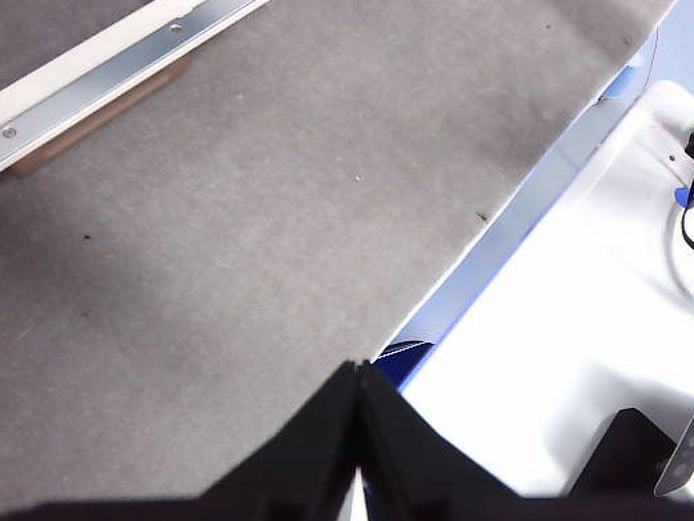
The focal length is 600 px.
What depth does the camera see the table at pixel x=255, y=204 at? Answer: 0.416 meters
In this picture, how far from the camera is the spot at x=252, y=340? Answer: 0.385 meters
please estimate depth for the spot at x=301, y=320 Answer: 0.396 meters
Tell me the distance from the viewpoint to the spot at x=265, y=373. Answer: 0.380 meters
